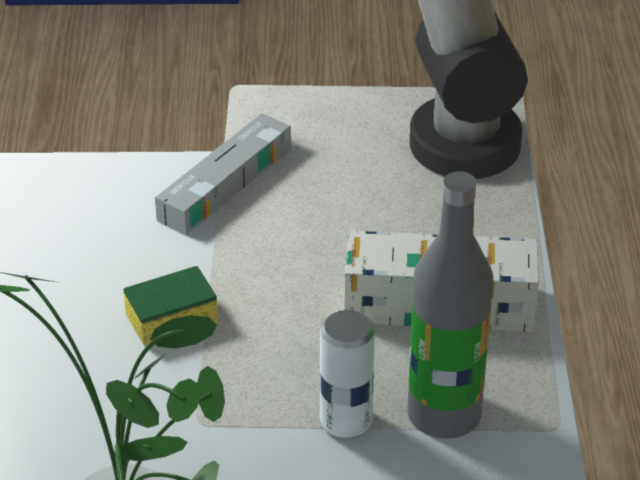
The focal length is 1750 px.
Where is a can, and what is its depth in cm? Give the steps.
Pixel: (346, 373)
Edge pixels: (320, 374), (373, 374)
Apparent span = 373 - 320 = 53 px
Physical span: about 5.2 cm
Distance from the camera = focal length * physical span / apparent span = 1750 * 5.2 / 53 = 171.7 cm
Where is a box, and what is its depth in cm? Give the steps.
Pixel: (222, 174)
Edge pixels: (208, 155), (238, 191)
Apparent span = sqrt((238 - 208)^2 + (191 - 155)^2) = 47 px
Physical span: about 5.4 cm
Distance from the camera = focal length * physical span / apparent span = 1750 * 5.4 / 47 = 201.1 cm
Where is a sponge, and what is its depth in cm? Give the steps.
Pixel: (168, 300)
Edge pixels: (128, 318), (212, 290)
Apparent span = sqrt((212 - 128)^2 + (318 - 290)^2) = 89 px
Physical span: about 9.4 cm
Distance from the camera = focal length * physical span / apparent span = 1750 * 9.4 / 89 = 184.8 cm
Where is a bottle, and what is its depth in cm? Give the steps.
Pixel: (450, 320)
Edge pixels: (412, 301), (490, 308)
Apparent span = sqrt((490 - 412)^2 + (308 - 301)^2) = 78 px
Physical span: about 7.4 cm
Distance from the camera = focal length * physical span / apparent span = 1750 * 7.4 / 78 = 166.0 cm
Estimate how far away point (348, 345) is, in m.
1.67
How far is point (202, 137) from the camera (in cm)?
333.0
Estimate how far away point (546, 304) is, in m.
1.91
